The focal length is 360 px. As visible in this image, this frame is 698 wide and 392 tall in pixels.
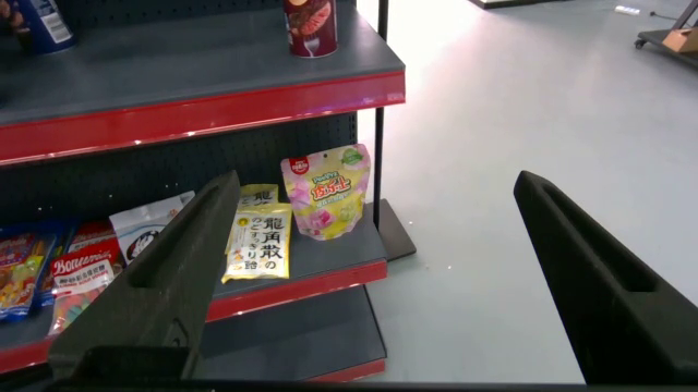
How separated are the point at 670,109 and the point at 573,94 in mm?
577

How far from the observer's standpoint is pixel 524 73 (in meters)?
2.608

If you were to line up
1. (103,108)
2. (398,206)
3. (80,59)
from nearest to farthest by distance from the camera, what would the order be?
1. (103,108)
2. (80,59)
3. (398,206)

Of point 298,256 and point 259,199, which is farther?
point 259,199

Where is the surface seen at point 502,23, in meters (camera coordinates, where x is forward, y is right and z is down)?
(3.292, 1.430, -1.602)

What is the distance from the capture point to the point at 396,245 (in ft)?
4.763

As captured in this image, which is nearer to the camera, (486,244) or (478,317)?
(478,317)

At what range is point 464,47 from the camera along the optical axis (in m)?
2.931

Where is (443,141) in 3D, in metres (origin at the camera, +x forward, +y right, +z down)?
(2.051, 0.548, -0.317)

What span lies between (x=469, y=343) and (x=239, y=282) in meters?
0.874

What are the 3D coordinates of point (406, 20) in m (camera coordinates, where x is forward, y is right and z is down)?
(3.342, 0.550, -1.653)

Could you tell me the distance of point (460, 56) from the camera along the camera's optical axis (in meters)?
2.814

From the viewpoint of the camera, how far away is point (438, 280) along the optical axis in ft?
4.599

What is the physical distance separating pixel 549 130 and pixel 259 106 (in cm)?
217.5

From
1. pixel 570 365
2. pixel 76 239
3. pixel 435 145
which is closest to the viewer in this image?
pixel 76 239

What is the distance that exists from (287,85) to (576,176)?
6.278 ft

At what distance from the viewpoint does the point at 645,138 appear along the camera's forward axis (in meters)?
2.086

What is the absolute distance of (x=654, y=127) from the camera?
7.086ft

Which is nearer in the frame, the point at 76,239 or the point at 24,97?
the point at 24,97

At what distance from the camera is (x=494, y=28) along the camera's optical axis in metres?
3.210

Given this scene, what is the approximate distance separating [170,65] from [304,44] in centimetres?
18.0

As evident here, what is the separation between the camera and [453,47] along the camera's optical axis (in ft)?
9.618

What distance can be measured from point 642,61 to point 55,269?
3.701 meters
